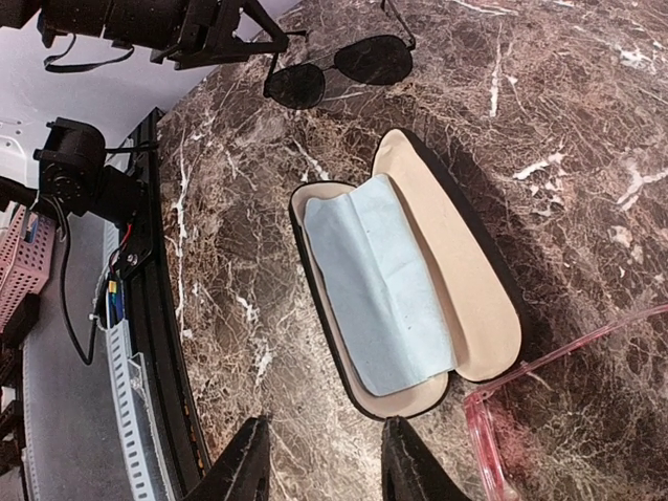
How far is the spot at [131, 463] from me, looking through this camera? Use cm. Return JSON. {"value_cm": 27.5}
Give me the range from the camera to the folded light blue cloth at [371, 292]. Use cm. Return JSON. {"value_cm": 21.7}
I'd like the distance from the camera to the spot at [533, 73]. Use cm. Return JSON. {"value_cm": 22.7}
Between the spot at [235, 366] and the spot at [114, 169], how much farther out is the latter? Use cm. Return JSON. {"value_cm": 10.6}
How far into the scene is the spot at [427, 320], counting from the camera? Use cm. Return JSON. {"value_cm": 19.0}
